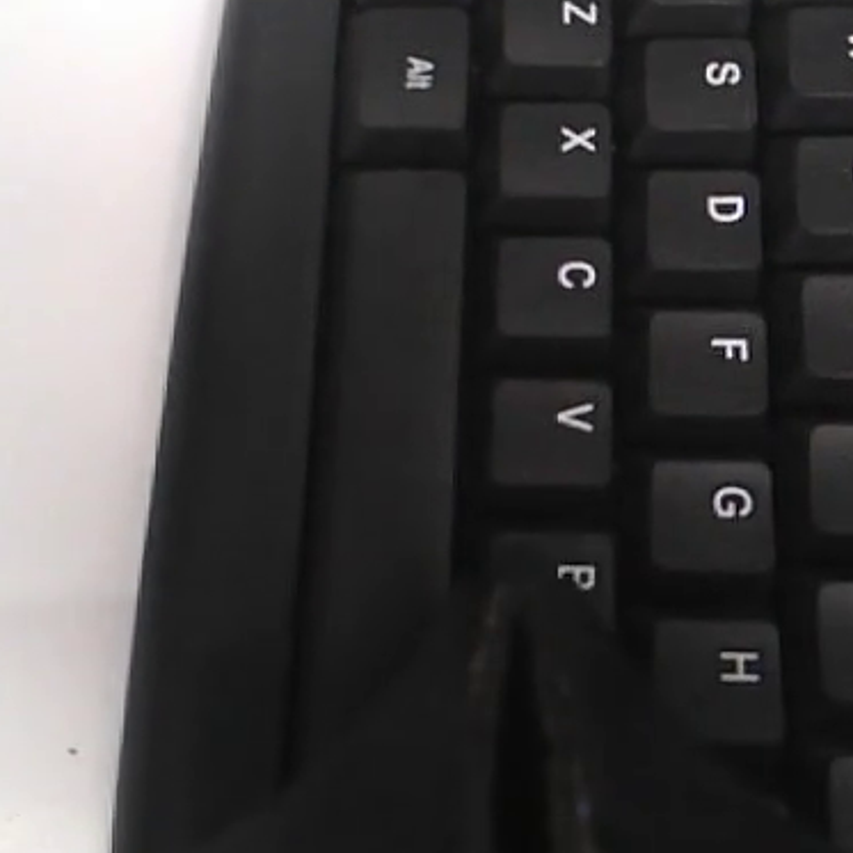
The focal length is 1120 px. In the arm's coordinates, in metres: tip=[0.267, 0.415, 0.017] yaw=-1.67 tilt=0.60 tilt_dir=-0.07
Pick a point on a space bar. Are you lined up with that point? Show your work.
Space bar: pixel (401, 357)
Where the gripper would land if lowered vertically: (514, 719)
Error right in the picture: about -0.014 m
Error up in the picture: about 0.044 m
Picture right, in the arm's axes = (cos(yaw), sin(yaw)) = (cos(-1.67), sin(-1.67)) = (-0.099, -0.995)
Picture up, in the arm's axes = (-sin(yaw), cos(yaw)) = (0.995, -0.099)
Move = error right * picture right + error up * picture up = -0.014 * (-0.099, -0.995) + 0.044 * (0.995, -0.099) = (0.045, 0.010) m
New position = tip + move = (0.267, 0.415) + (0.045, 0.010) = (0.312, 0.425) m
Distance to move = sqrt(0.045^2 + 0.010^2) = 0.046 m
Lined up (within 0.02 m)? 0.046 >= 0.02, so no
